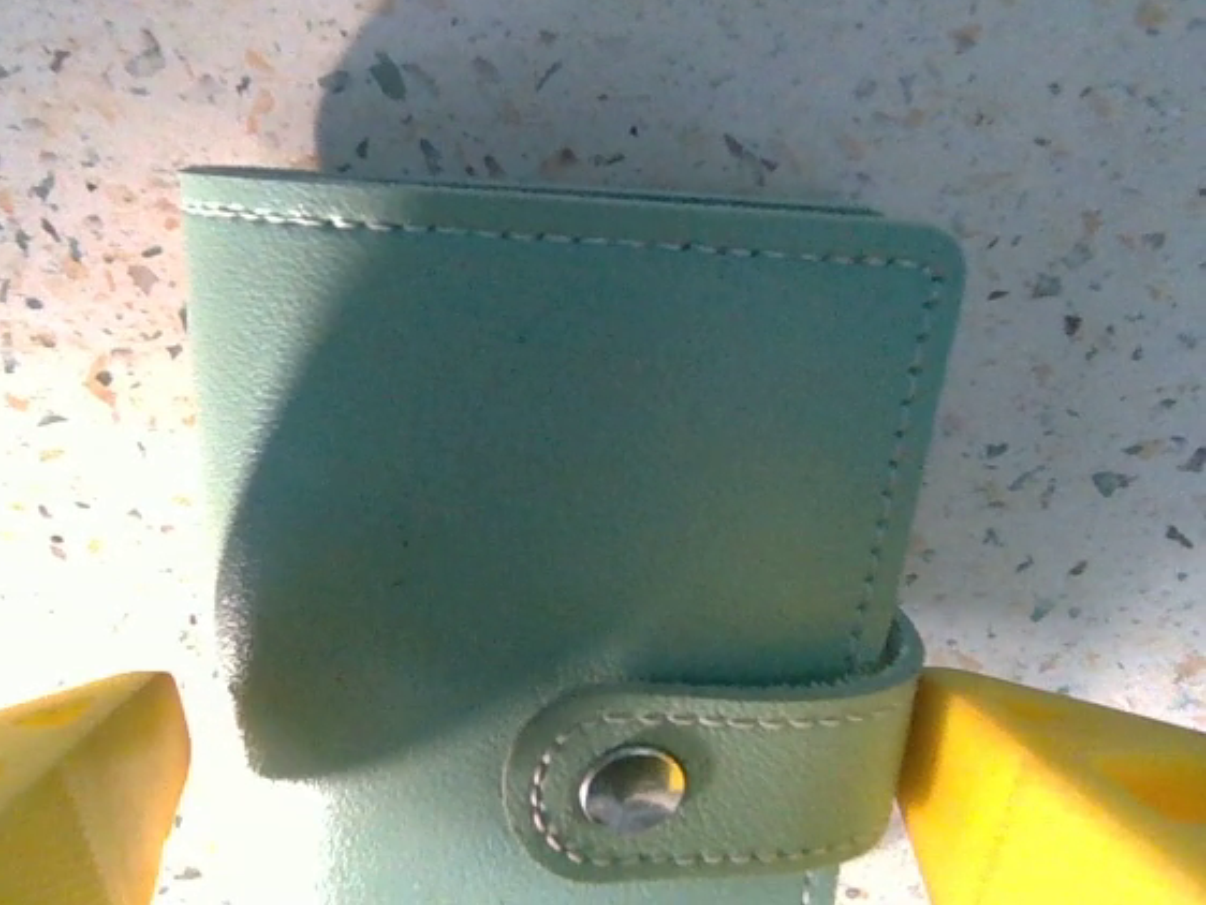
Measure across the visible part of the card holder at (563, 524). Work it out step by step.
Physical size ≈ 6.7 cm
Edge pixels: (221, 534), (900, 580)
Size in pixels = √((900 - 221)² + (580 - 534)²) = 681 px
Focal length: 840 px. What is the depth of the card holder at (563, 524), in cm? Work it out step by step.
Depth = focal length × physical size / size in pixels = 840 × 6.7 / 681 = 8.3 cm
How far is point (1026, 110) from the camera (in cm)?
8.9
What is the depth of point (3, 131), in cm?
9.5
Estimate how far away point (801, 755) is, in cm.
8.0
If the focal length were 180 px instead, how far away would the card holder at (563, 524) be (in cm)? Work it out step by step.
Depth = focal length × physical size / size in pixels = 180 × 6.7 / 681 = 1.8 cm
